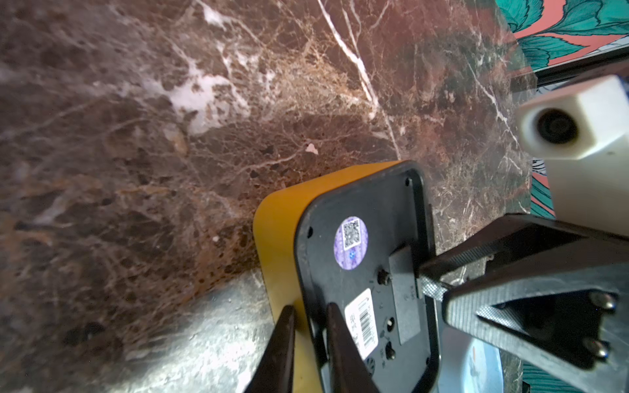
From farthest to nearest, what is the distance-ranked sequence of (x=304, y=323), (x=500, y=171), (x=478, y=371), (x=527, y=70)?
(x=527, y=70) → (x=500, y=171) → (x=478, y=371) → (x=304, y=323)

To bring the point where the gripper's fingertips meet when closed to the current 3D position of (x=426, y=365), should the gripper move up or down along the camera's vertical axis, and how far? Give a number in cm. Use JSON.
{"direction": "down", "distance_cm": 5.7}

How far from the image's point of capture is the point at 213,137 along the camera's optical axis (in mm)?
101

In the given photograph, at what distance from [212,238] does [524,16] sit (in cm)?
62.1

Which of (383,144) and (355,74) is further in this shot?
(383,144)

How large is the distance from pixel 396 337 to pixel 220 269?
0.104m

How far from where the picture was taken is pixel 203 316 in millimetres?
100

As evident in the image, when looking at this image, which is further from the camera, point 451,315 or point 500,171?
point 500,171

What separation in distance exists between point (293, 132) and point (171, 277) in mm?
88

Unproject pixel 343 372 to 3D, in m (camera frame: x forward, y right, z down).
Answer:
(0.061, 0.010, 0.047)

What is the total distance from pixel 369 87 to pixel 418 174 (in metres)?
0.074

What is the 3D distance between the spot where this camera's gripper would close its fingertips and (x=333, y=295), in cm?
1.3

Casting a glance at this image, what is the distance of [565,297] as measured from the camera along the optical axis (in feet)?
0.357

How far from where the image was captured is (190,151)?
3.75 inches

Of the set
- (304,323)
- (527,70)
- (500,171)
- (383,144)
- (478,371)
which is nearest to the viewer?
(304,323)

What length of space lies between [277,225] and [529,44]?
27.19 inches

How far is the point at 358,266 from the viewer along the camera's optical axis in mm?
106

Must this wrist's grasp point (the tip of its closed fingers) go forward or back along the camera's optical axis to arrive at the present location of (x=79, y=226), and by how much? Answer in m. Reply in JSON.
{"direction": "back", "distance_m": 0.019}

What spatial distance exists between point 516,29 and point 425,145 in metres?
0.447

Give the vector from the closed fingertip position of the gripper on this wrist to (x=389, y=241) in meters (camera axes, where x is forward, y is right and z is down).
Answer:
(0.025, 0.044, -0.024)

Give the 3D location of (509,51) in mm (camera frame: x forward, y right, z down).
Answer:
(378, 346, -224)

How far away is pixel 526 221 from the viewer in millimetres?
141

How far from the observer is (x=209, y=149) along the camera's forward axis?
0.328 feet

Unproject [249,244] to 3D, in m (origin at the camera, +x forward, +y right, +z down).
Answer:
(0.112, -0.030, 0.026)

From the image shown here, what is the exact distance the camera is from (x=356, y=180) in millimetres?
101

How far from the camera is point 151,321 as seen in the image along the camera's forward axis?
0.089 metres
